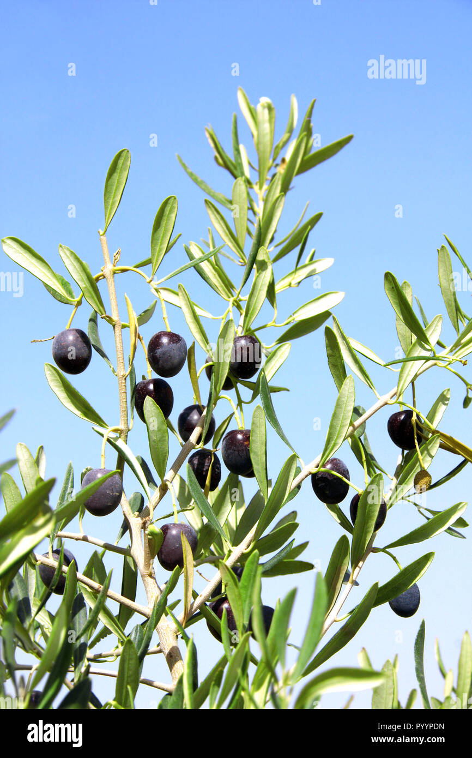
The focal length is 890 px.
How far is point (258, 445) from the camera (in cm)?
41.4
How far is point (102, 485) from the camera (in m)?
0.433
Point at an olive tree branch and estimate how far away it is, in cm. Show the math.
Pixel: (130, 519)
Edges: (100, 234), (173, 680)
Size in pixels = sqrt((173 - 100)**2 + (680 - 234)**2) = 452 px
Actual size ~ 22.0 cm
Depth = focal length * actual size / size in pixels = 890 * 22.0 / 452 = 43.3 cm
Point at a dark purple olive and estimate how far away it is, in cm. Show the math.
Pixel: (103, 493)
Edges: (102, 468), (103, 515)
Size in pixels = sqrt((103 - 102)**2 + (515 - 468)**2) = 47 px
Actual size ~ 2.3 cm
Depth = focal length * actual size / size in pixels = 890 * 2.3 / 47 = 43.6 cm
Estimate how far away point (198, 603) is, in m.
0.417
